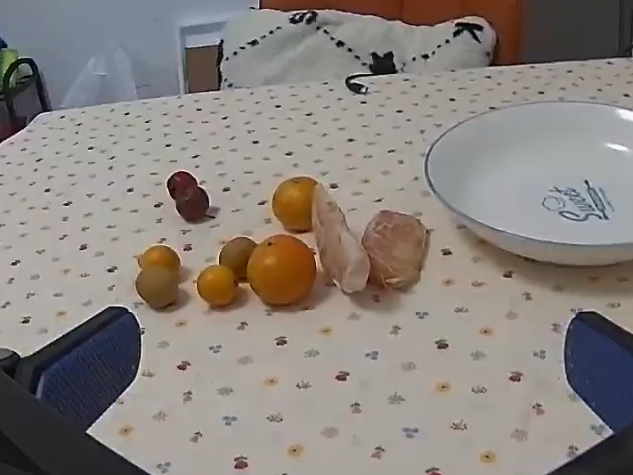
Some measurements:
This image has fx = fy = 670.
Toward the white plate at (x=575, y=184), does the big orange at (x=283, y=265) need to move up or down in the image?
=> Up
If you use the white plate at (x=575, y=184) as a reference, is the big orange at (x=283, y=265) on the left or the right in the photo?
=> Left
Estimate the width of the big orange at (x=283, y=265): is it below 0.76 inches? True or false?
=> False
